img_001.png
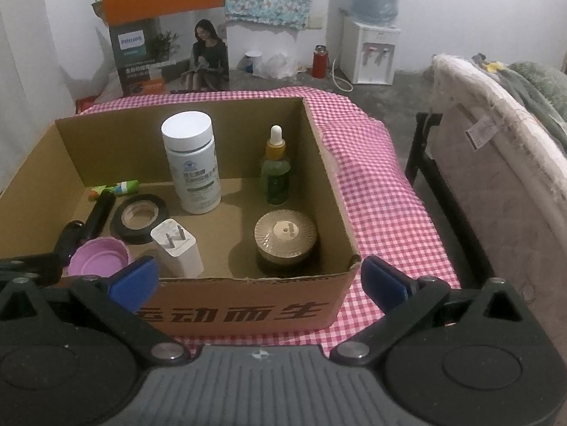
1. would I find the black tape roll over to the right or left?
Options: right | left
left
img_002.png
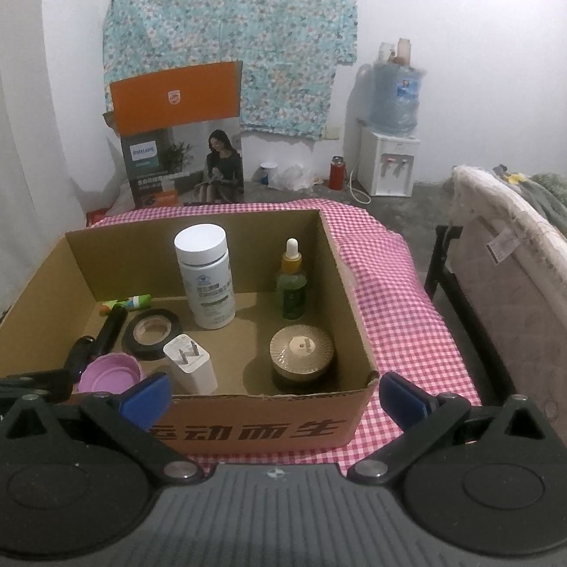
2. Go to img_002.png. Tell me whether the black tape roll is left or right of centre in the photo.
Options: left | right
left
